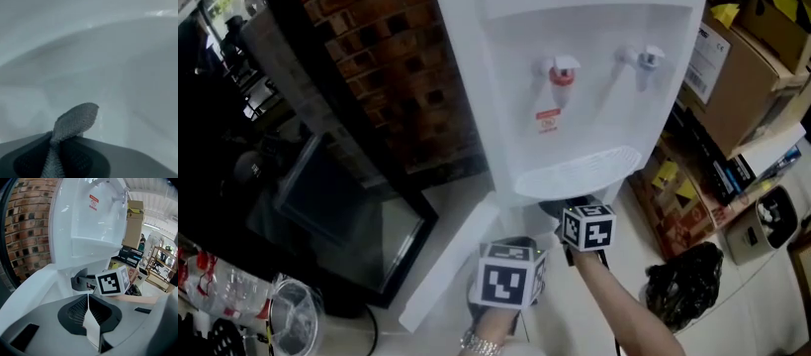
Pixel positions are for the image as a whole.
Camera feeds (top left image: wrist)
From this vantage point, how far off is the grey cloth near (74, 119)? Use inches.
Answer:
3.7 in
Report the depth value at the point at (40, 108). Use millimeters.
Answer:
201 mm
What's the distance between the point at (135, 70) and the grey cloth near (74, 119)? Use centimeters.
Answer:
19.6 cm
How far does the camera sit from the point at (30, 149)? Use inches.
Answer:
2.0 in
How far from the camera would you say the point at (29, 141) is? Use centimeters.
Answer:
6.1 cm
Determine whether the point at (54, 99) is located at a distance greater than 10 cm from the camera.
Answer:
yes
